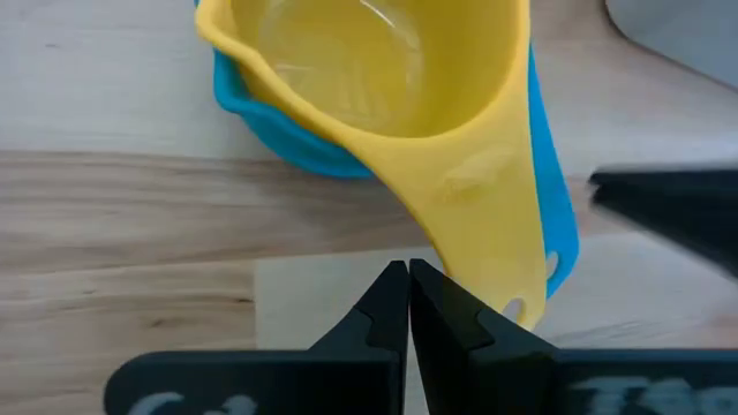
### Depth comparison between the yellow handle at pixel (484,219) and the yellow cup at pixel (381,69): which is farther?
The yellow cup is the farther one.

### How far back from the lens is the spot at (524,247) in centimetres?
It's roughly 11.4 cm from the lens.

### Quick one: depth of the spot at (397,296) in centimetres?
Maybe 7.9 cm.

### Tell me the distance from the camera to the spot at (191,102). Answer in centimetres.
Maybe 12.9 cm.

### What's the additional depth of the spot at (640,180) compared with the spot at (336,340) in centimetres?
Close to 5.3 cm.

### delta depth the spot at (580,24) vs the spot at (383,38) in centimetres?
Estimated 6.1 cm.

